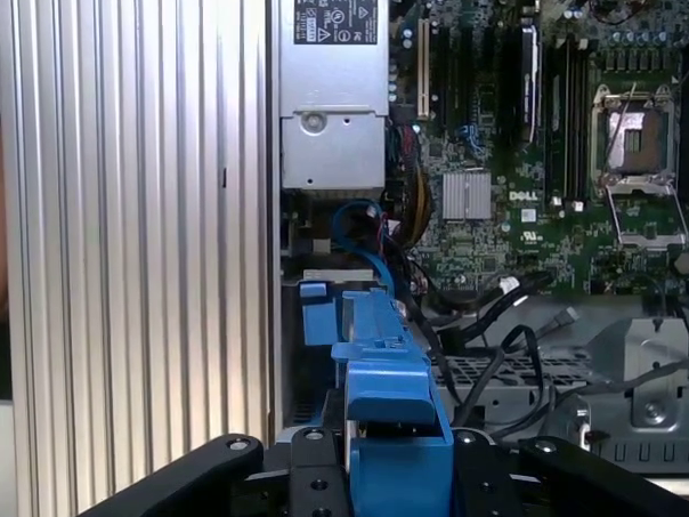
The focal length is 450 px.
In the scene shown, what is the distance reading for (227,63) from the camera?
0.434 metres

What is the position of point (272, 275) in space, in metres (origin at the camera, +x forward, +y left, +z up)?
(0.273, 0.044, -0.010)

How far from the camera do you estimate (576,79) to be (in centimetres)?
40.2

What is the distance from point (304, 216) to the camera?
0.321m

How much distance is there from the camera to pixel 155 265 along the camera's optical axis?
17.41 inches

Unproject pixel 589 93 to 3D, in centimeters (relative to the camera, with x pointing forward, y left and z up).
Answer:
(41.0, -22.2, 15.0)

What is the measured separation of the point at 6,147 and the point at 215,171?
0.688ft

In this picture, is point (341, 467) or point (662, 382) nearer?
point (341, 467)

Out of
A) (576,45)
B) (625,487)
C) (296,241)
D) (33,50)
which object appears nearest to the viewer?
(625,487)

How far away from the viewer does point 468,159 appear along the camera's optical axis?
0.416 metres

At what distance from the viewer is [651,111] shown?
0.413 metres

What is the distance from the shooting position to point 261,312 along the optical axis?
44.4 cm

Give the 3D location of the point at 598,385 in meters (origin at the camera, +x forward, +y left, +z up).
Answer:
(0.312, -0.177, -0.089)

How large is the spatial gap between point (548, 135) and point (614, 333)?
0.182 meters

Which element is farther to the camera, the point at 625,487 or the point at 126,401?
the point at 126,401

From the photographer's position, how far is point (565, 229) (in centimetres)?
42.0

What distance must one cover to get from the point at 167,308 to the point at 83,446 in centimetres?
16.7

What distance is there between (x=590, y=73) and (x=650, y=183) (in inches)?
4.49

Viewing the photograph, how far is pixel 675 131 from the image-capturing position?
0.413m

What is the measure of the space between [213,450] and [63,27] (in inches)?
19.11

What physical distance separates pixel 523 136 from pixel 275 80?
0.657ft

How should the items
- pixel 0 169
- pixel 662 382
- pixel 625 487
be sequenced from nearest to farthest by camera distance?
pixel 625 487 < pixel 662 382 < pixel 0 169

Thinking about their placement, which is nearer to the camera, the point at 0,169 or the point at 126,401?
the point at 126,401
